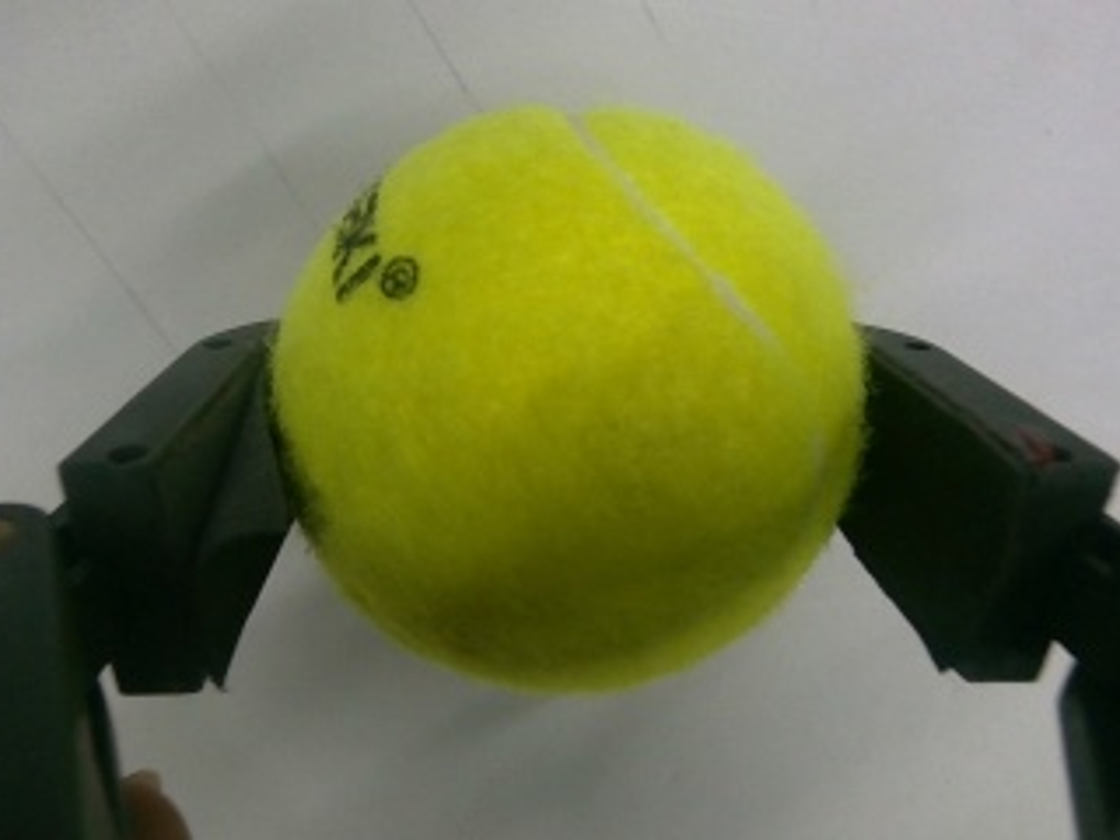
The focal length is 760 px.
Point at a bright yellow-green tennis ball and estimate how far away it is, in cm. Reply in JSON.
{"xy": [568, 369], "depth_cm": 6.6}
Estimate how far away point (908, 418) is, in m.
0.086
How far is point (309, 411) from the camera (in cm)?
8.1
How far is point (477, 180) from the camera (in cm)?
7.7
